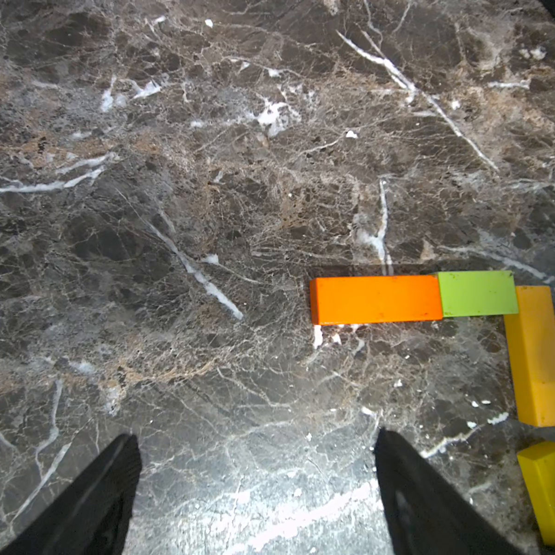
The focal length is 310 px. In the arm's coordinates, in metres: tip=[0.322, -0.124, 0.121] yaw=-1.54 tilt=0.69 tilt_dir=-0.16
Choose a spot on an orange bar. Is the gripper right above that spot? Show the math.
Orange bar: pixel (369, 299)
Spot straight below the gripper: (227, 391)
Error right in the image ≈ 0.093 m
Error up in the image ≈ 0.054 m
Image right, in the arm's axes = (cos(yaw), sin(yaw)) = (cos(-1.54), sin(-1.54)) = (0.031, -1.000)
Image up, in the arm's axes = (-sin(yaw), cos(yaw)) = (1.000, 0.031)
Move = error right × image right + error up × image up = 0.093 × (0.031, -1.000) + 0.054 × (1.000, 0.031) = (0.057, -0.091) m
Target = tip + move = (0.322, -0.124) + (0.057, -0.091) = (0.379, -0.215) m
Length of the move = √(0.057² + (-0.091)²) = 0.107 m
Lined up (within 0.02 m)? 0.107 ≥ 0.02, so no
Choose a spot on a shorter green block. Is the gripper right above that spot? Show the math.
Shorter green block: pixel (477, 293)
Spot straight below the gripper: (227, 391)
Error right in the image ≈ 0.174 m
Error up in the image ≈ 0.059 m
Image right, in the arm's axes = (cos(yaw), sin(yaw)) = (cos(-1.54), sin(-1.54)) = (0.031, -1.000)
Image up, in the arm's axes = (-sin(yaw), cos(yaw)) = (1.000, 0.031)
Move = error right × image right + error up × image up = 0.174 × (0.031, -1.000) + 0.059 × (1.000, 0.031) = (0.064, -0.172) m
Target = tip + move = (0.322, -0.124) + (0.064, -0.172) = (0.386, -0.296) m
Length of the move = √(0.064² + (-0.172)²) = 0.184 m
Lined up (within 0.02 m)? 0.184 ≥ 0.02, so no
